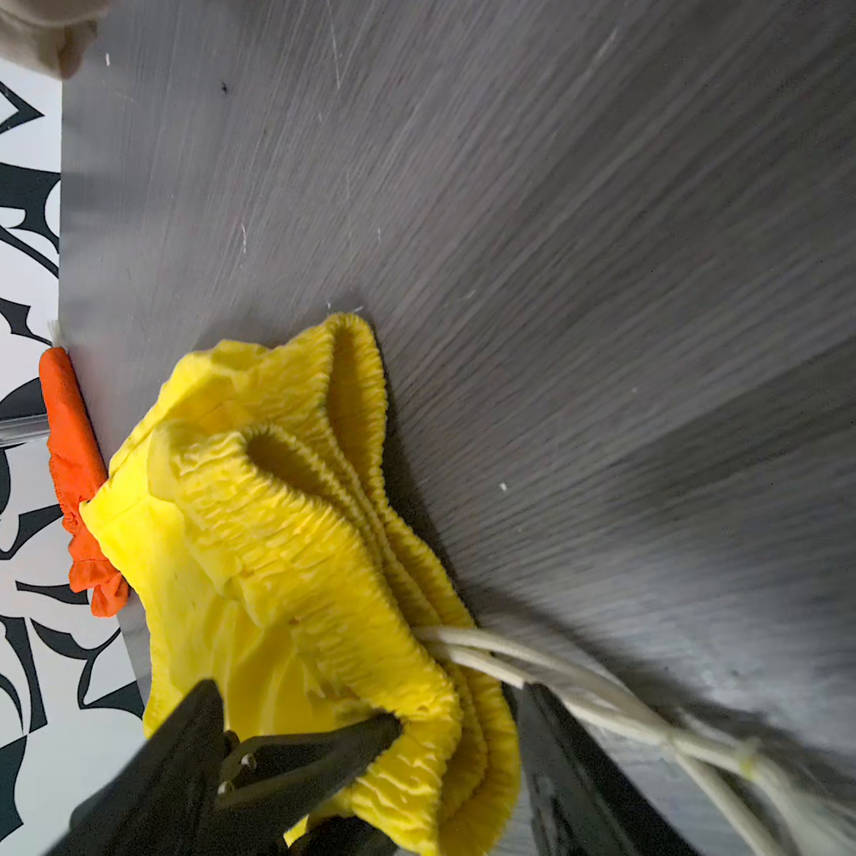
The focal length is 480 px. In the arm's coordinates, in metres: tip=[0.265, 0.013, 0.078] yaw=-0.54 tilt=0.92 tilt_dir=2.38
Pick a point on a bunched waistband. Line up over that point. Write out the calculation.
Bunched waistband: pixel (280, 519)
Spot straight below the gripper: (551, 582)
Error right in the image ≈ -0.061 m
Error up in the image ≈ 0.010 m
Image right, in the arm's axes = (cos(yaw), sin(yaw)) = (cos(-0.54), sin(-0.54)) = (0.858, -0.514)
Image up, in the arm's axes = (-sin(yaw), cos(yaw)) = (0.514, 0.858)
Move = error right × image right + error up × image up = -0.061 × (0.858, -0.514) + 0.010 × (0.514, 0.858) = (-0.047, 0.040) m
Target = tip + move = (0.265, 0.013) + (-0.047, 0.040) = (0.218, 0.053) m
Length of the move = √((-0.047)² + 0.040²) = 0.062 m
Lined up before moving (within 0.02 m)? 0.062 ≥ 0.02, so no
